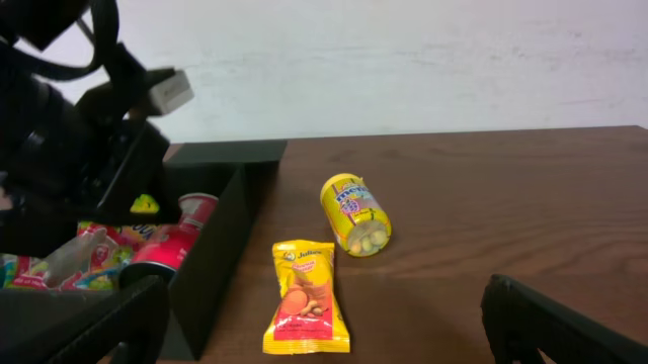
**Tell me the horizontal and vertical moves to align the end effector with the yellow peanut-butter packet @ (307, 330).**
11 mm to the left / 136 mm down

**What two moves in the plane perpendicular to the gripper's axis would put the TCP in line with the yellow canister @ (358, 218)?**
35 mm to the right / 91 mm down

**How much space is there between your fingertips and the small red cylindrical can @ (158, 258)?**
Approx. 209 mm

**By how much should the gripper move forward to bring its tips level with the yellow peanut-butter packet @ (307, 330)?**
Approx. 107 mm

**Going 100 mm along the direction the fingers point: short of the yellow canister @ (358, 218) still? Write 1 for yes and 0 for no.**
1

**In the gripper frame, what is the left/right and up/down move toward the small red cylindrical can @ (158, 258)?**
129 mm to the left / 92 mm down

